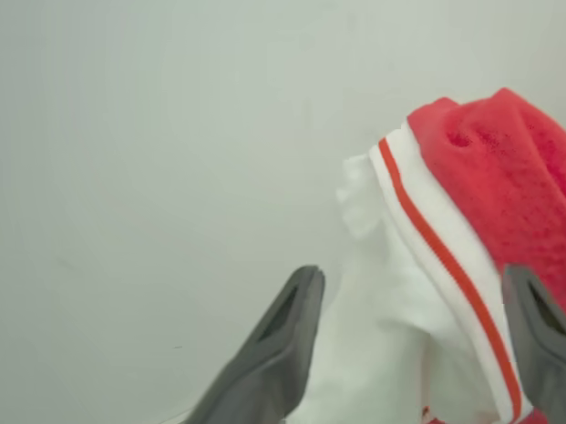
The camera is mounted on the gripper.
**Question:** Find the depth of the spot at x=324, y=106. Report lengths in inches. A rough figure will do. Spell it out.
**Answer:** twenty-five inches

**Question:** Nearer to camera: the spot at x=486, y=173, or the spot at x=90, y=135?
**Answer:** the spot at x=486, y=173

**Question:** Is the spot at x=277, y=112 more than 10 inches from where the picture was taken?
**Answer:** yes

**Question:** What is the distance between the camera and the spot at x=247, y=133? Report lengths in inches. A rough figure will do. Spell it out.
**Answer:** twenty-four inches

